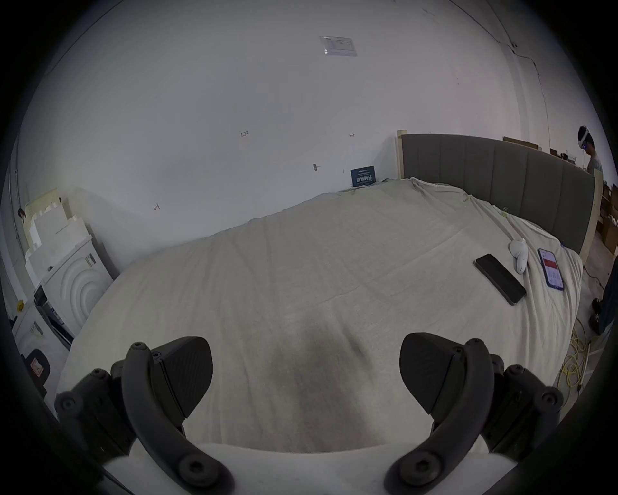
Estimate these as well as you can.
Relative to the camera, point (280, 401) sits at a depth of 21.0 cm.
The image puts point (390, 200) at a depth of 74.6 cm.
The real-world distance between point (390, 200) and point (280, 401) is approximately 80.2 cm.
The camera is separated from point (158, 295) by 48.9 cm.
The camera's distance to point (330, 271) is greater than its distance to point (232, 354) by 15.8 cm.
